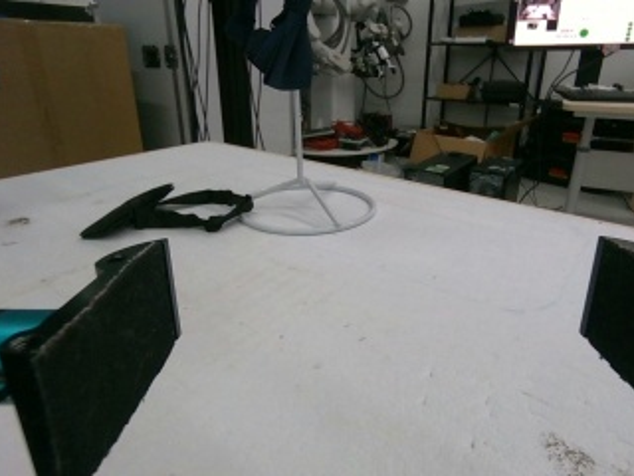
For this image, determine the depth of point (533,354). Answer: 22.3 cm
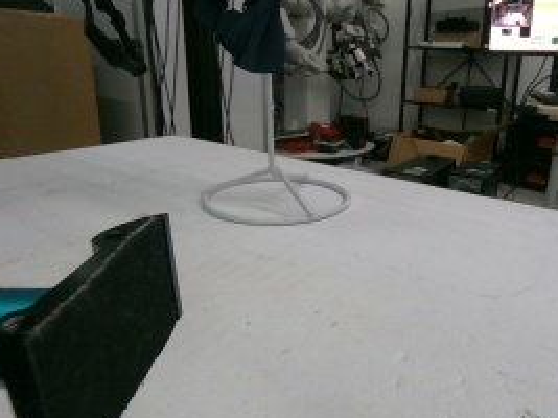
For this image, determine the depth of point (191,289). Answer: 28.0 cm
